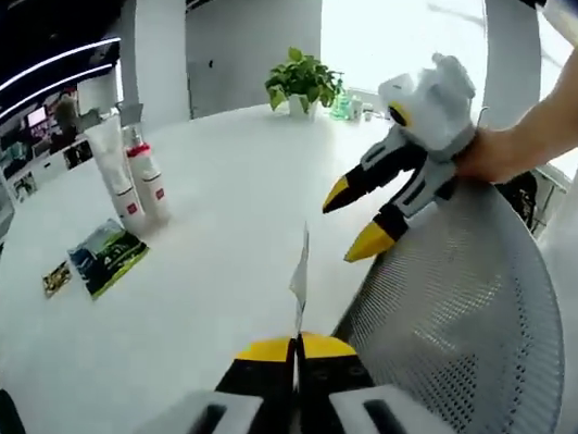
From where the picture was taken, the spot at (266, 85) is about 103 cm away.
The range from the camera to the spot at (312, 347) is 9 cm.
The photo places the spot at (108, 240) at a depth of 28 cm.
